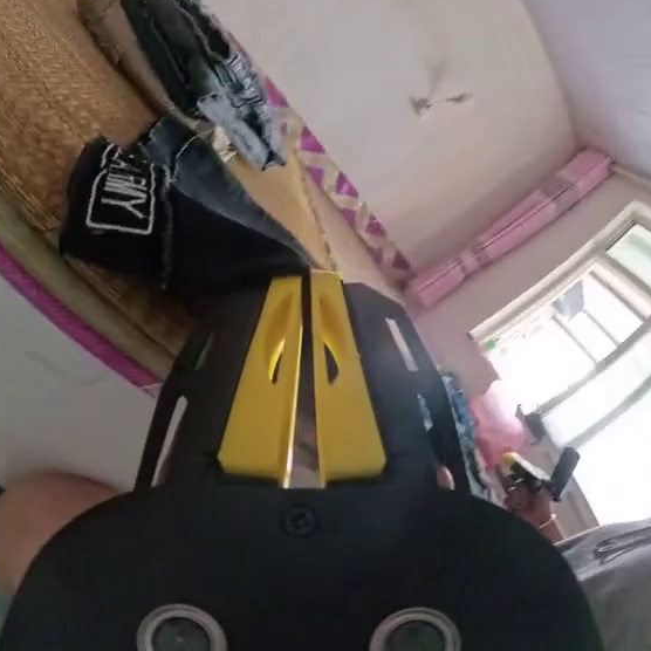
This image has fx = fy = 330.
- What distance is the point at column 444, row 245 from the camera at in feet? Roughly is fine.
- 12ft
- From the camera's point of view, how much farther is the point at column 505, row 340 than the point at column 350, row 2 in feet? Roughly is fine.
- 4ft
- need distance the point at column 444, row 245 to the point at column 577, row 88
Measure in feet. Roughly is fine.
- 8ft
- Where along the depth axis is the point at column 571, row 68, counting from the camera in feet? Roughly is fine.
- 7ft
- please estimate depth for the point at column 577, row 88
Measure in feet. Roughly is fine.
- 8ft
